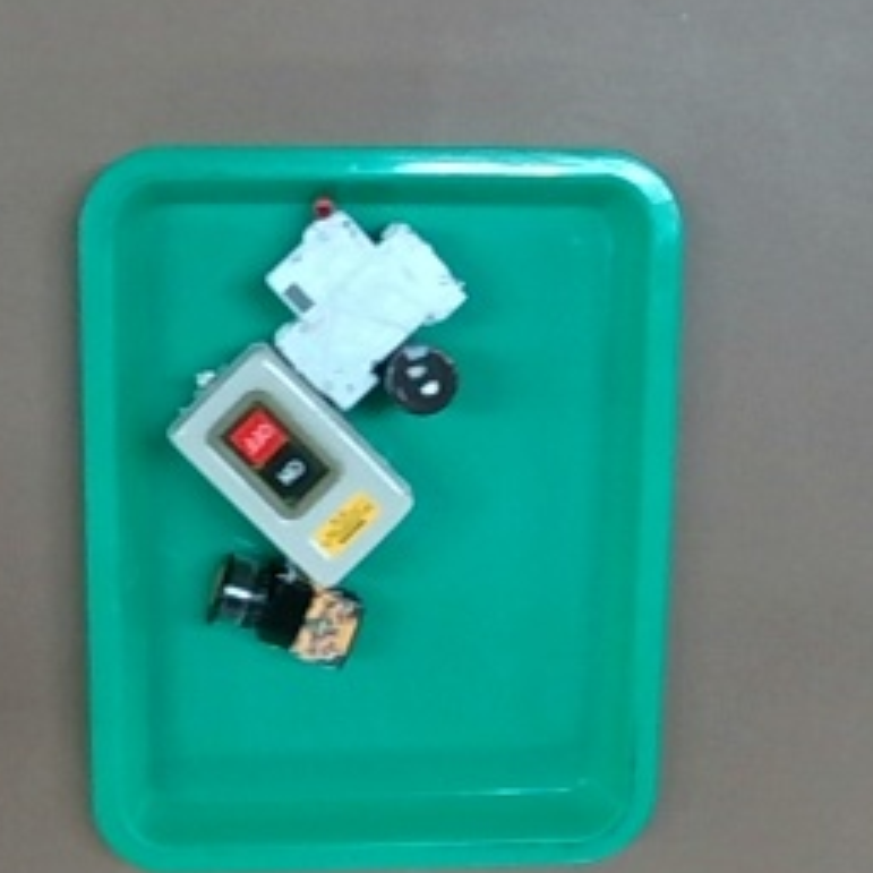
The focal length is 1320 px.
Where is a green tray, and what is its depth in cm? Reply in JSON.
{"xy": [484, 728], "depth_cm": 63.3}
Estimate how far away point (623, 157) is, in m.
0.57
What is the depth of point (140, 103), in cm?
57.8
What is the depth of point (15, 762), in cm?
62.3
